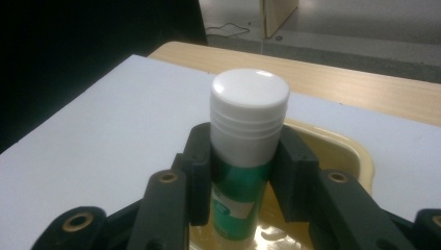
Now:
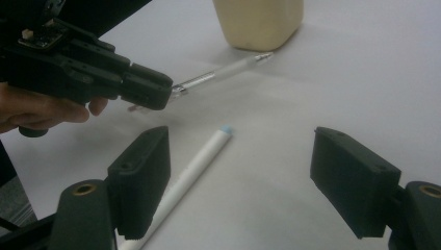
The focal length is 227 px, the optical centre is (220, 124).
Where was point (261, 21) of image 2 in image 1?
out of view
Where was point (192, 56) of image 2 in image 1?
out of view
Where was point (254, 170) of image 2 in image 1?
out of view
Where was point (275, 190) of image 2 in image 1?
out of view
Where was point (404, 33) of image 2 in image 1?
out of view
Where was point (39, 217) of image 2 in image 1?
out of view
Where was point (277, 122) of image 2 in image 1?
out of view
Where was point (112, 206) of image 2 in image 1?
on the gripper
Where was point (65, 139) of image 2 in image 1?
out of view
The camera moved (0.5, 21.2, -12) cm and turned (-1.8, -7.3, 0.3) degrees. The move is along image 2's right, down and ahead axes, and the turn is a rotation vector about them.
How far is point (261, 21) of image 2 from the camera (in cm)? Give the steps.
Same point in image 1: out of view, so can't triangulate
Depth: about 23.8 cm
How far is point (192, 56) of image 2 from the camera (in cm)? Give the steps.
Same point in image 1: out of view, so can't triangulate
Depth: about 32.3 cm
